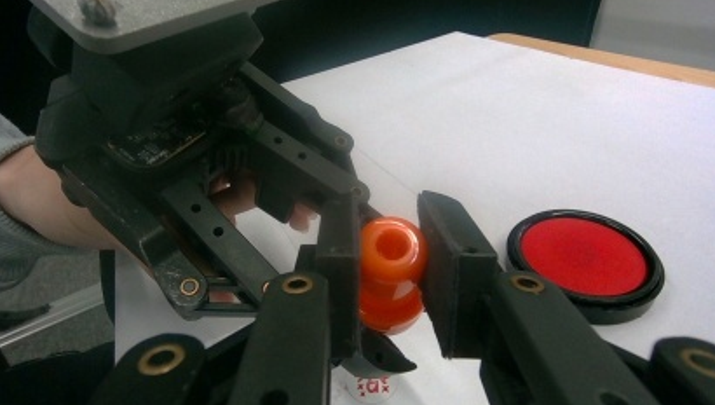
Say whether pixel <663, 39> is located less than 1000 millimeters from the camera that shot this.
no

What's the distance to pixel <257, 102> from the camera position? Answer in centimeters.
approximately 14 centimeters

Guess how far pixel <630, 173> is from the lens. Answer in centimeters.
approximately 26 centimeters

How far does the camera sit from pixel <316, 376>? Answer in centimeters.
approximately 5 centimeters

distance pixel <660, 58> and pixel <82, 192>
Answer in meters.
approximately 1.81 meters

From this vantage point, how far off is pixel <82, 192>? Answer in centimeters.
approximately 11 centimeters

